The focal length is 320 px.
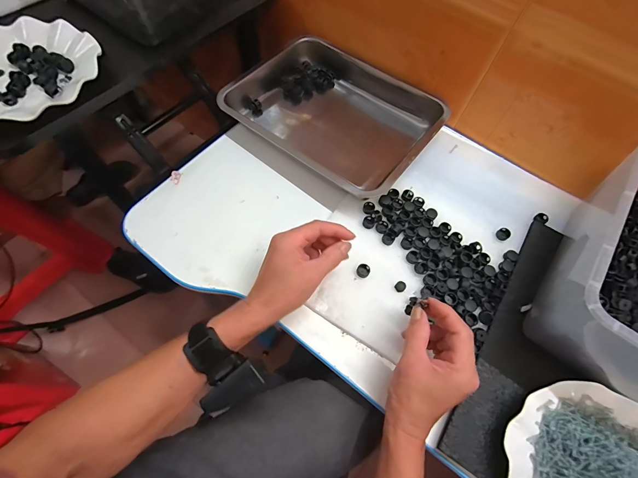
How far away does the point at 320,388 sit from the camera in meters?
0.408

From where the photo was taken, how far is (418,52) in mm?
518

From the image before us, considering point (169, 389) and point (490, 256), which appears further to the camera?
point (490, 256)

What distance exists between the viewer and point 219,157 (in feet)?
1.675

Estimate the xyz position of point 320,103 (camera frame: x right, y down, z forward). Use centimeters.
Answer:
(0.3, -24.9, 59.1)

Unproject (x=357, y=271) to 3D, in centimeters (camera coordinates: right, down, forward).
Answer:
(5.1, 4.3, 43.0)

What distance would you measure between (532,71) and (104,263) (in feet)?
4.282

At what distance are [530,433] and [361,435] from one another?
17.9 cm

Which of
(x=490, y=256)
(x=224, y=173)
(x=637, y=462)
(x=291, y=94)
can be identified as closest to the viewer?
(x=637, y=462)

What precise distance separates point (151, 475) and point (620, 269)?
0.600 m

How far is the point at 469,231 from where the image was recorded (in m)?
0.465

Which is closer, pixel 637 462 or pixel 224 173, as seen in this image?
pixel 637 462

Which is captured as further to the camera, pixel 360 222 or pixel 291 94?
pixel 291 94

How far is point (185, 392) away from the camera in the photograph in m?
0.334

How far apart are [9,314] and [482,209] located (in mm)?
1235

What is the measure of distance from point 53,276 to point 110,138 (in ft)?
1.807

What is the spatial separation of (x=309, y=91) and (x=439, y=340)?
1.533 ft

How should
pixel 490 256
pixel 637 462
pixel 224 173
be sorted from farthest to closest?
pixel 224 173
pixel 490 256
pixel 637 462

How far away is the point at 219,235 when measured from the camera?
1.482ft

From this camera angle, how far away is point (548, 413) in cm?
34.6

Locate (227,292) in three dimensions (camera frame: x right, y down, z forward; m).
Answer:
(-0.117, 0.069, 0.416)

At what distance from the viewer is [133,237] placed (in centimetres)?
44.7

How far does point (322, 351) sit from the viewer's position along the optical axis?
0.392 metres
